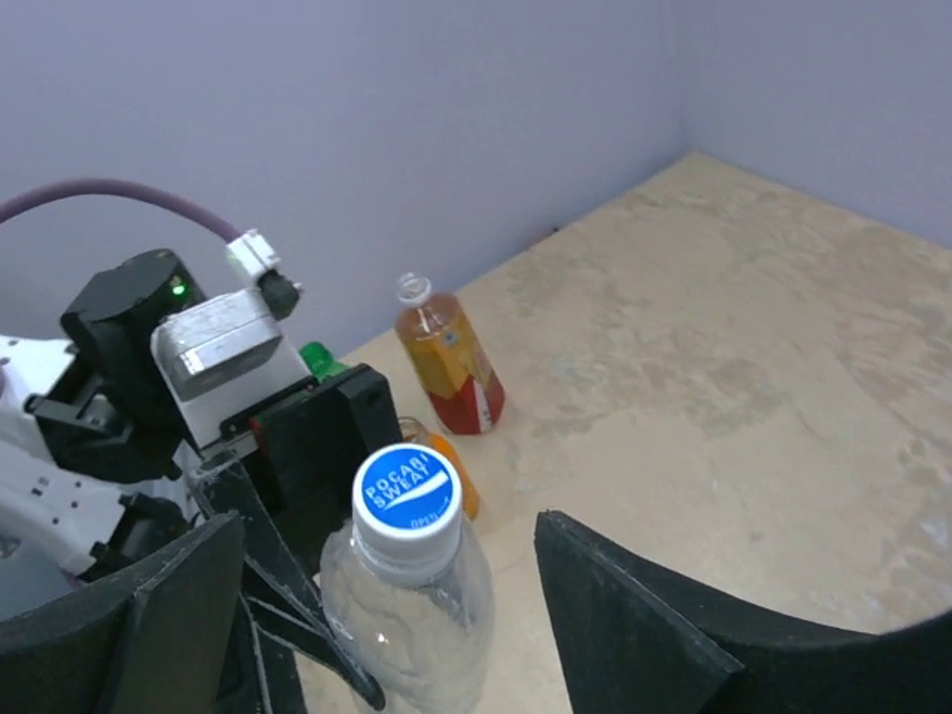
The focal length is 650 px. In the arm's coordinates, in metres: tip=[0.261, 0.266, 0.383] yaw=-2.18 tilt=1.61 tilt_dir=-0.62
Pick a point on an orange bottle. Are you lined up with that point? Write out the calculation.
Orange bottle: pixel (433, 327)
Going straight down, the gripper lands: below the picture
Error right in the picture ~ -0.049 m
Error up in the picture ~ 0.376 m
Picture right, in the arm's axes = (cos(yaw), sin(yaw)) = (cos(-2.18), sin(-2.18)) = (-0.572, -0.820)
Picture up, in the arm's axes = (-sin(yaw), cos(yaw)) = (0.820, -0.572)
Move = error right * picture right + error up * picture up = -0.049 * (-0.572, -0.820) + 0.376 * (0.820, -0.572) = (0.336, -0.175) m
Goal = tip + move = (0.261, 0.266) + (0.336, -0.175) = (0.597, 0.091) m
Length of the move = sqrt(0.336**2 + (-0.175)**2) = 0.379 m
Lined up (within 0.02 m)? 0.379 >= 0.02, so no
